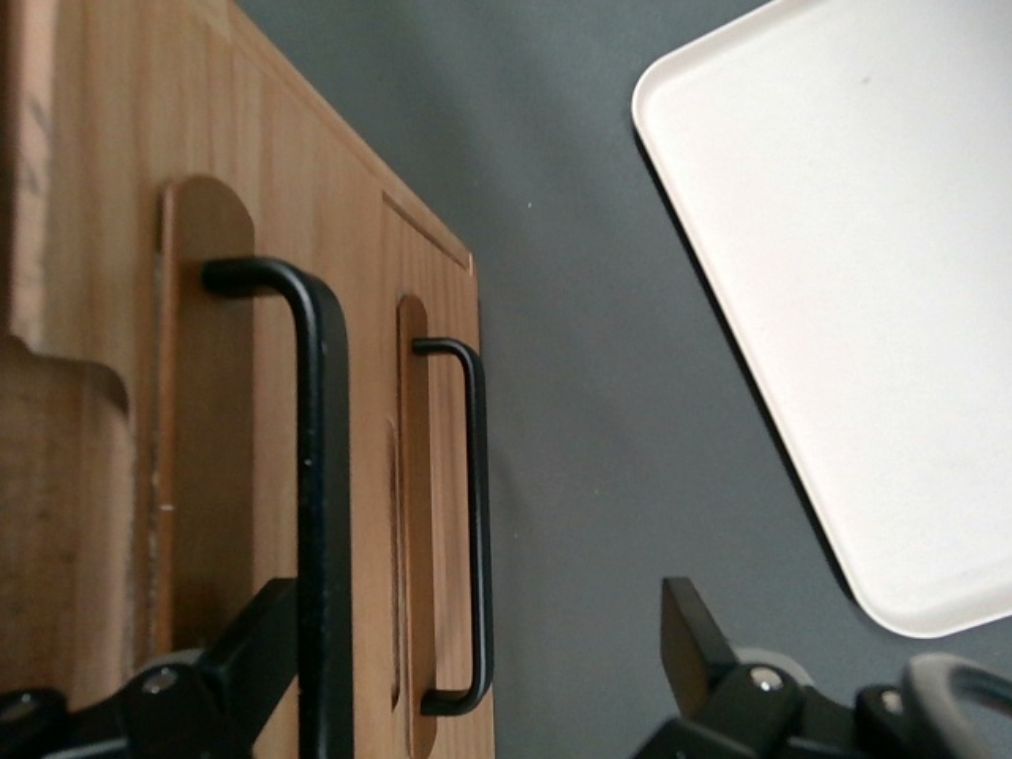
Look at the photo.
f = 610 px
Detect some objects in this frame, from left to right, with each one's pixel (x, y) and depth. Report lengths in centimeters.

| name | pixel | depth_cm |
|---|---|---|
| wooden cabinet | [106, 568] | 11.9 |
| white tray | [837, 173] | 37.4 |

